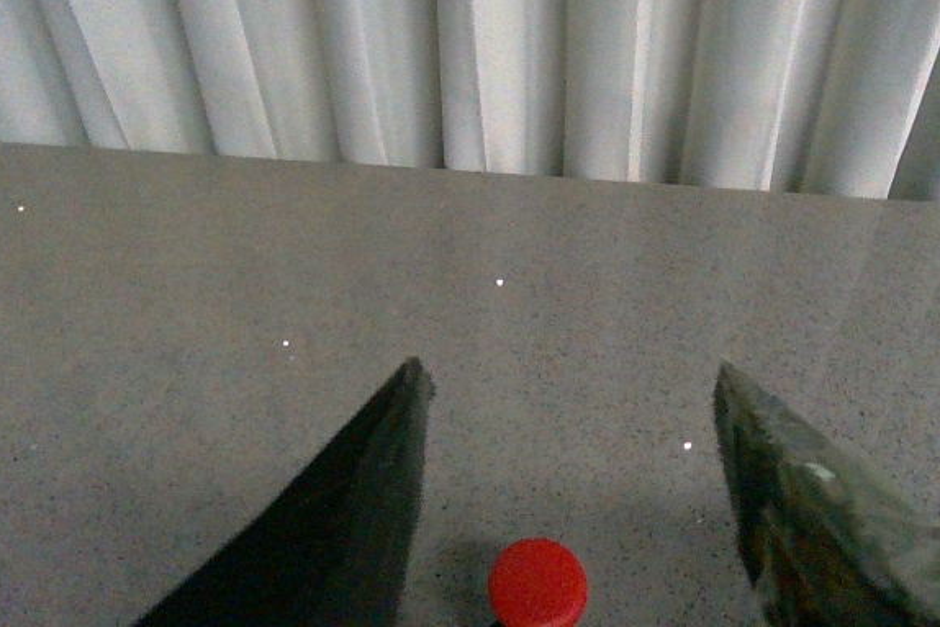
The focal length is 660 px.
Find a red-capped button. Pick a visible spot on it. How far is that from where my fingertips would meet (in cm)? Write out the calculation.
Where the fingertips would meet: at (564, 381), depth ≈ 10.2 cm
Red-capped button: at (537, 581), depth ≈ 24.3 cm
Ahead = object depth - fingertip depth = 24.3 - 10.2 = 14.1 cm
Right of the fingertips ≈ 0.3 cm
Down from the fingertips ≈ 10.5 cm
Distance = √(ahead² + right² + down²) = √(14.1² + 0.3² + 10.5²) = 17.6 cm
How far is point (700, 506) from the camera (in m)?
0.352
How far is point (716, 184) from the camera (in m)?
0.667
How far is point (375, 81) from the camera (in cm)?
66.9
